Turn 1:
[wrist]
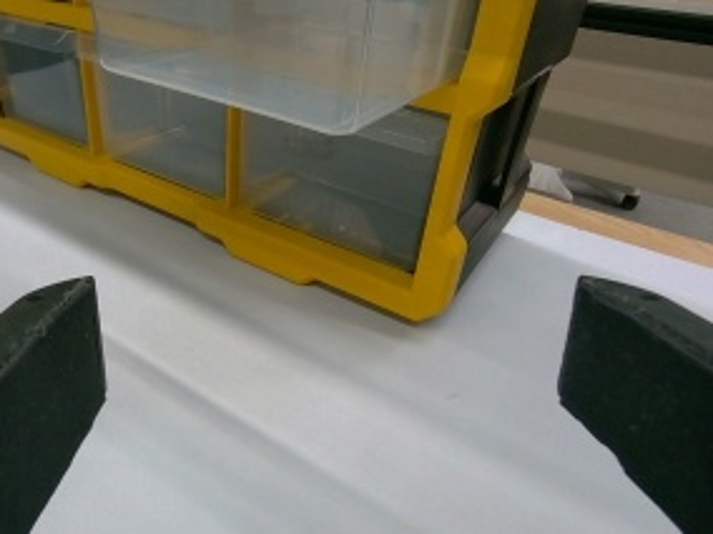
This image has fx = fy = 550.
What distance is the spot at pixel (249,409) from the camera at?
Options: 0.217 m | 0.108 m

0.217 m

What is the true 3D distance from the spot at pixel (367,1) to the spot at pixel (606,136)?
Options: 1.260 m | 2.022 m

1.260 m

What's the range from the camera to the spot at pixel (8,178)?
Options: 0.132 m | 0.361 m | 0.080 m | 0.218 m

0.361 m

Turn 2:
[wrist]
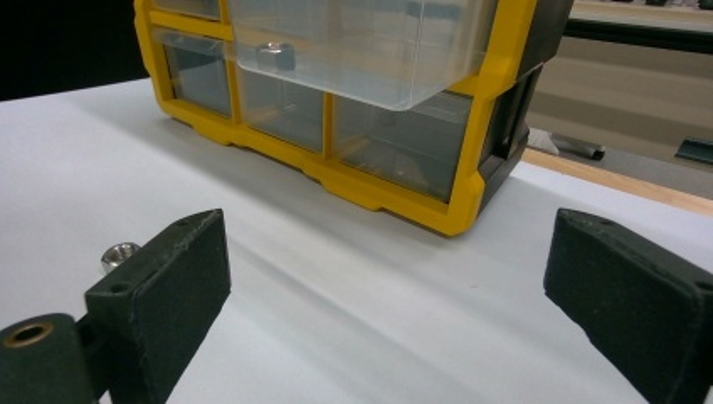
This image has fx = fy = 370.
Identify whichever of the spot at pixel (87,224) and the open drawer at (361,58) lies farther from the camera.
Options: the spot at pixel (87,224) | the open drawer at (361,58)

the spot at pixel (87,224)

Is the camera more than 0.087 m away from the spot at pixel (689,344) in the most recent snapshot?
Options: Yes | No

No

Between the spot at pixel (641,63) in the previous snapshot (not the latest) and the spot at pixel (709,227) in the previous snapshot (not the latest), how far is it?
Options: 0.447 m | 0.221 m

0.447 m

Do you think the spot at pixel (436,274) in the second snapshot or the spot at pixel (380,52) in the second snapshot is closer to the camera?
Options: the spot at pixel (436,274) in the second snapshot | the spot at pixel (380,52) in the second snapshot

the spot at pixel (380,52) in the second snapshot

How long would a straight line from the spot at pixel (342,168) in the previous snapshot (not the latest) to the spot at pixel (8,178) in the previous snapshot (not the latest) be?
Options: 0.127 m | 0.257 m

0.257 m

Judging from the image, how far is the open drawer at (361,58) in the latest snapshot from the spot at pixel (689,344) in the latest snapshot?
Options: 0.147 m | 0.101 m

0.147 m

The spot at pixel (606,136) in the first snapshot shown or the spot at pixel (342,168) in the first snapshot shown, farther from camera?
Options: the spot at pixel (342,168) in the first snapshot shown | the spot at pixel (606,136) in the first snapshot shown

the spot at pixel (606,136) in the first snapshot shown

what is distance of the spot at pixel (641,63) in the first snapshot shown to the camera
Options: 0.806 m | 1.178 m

1.178 m

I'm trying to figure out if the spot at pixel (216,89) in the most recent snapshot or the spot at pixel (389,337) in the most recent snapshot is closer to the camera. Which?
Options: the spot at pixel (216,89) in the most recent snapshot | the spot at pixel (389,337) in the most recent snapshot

the spot at pixel (389,337) in the most recent snapshot

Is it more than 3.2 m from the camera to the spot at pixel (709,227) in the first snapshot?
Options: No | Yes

No

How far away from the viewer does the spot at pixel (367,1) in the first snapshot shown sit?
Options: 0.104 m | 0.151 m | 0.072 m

0.151 m

